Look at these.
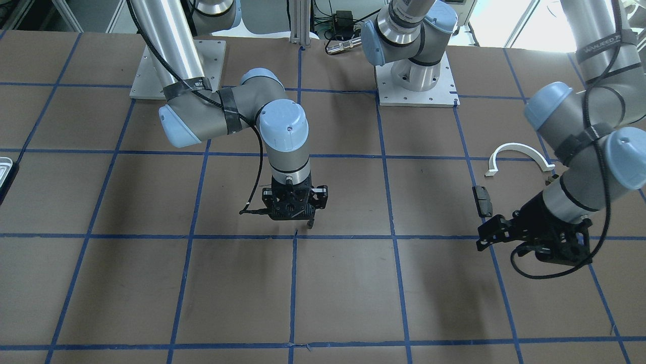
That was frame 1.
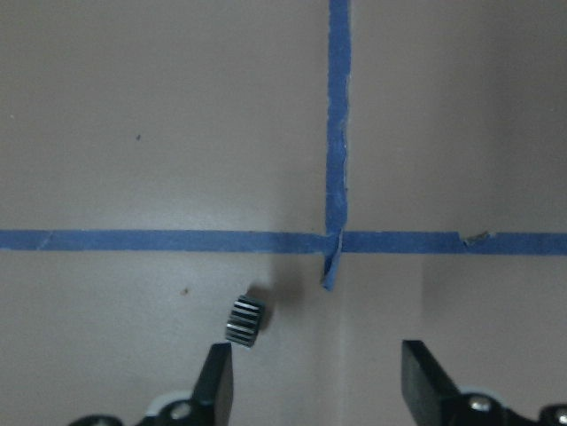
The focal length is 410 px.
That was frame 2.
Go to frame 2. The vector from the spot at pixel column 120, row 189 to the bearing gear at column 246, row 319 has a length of 86 mm.
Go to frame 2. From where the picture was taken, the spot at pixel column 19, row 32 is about 193 mm away.
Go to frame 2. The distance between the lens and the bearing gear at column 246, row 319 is 184 mm.
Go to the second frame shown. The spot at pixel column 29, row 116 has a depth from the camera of 196 mm.
